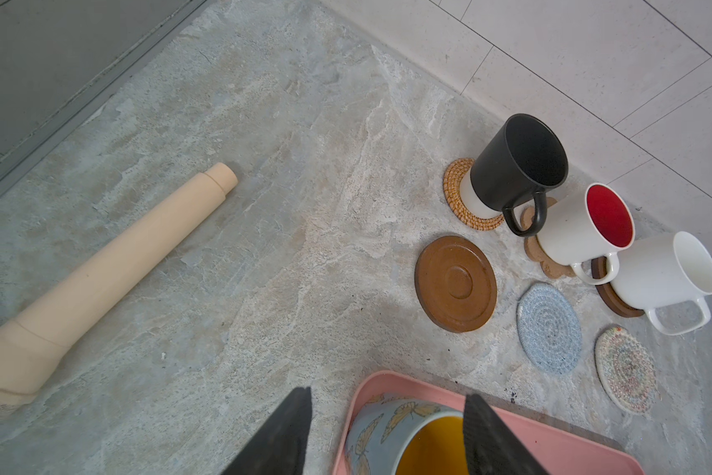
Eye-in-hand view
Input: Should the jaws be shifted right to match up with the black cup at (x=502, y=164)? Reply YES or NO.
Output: YES
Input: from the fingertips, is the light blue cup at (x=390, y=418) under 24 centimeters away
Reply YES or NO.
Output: YES
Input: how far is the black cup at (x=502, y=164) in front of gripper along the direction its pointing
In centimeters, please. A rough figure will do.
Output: It's 24 centimeters.
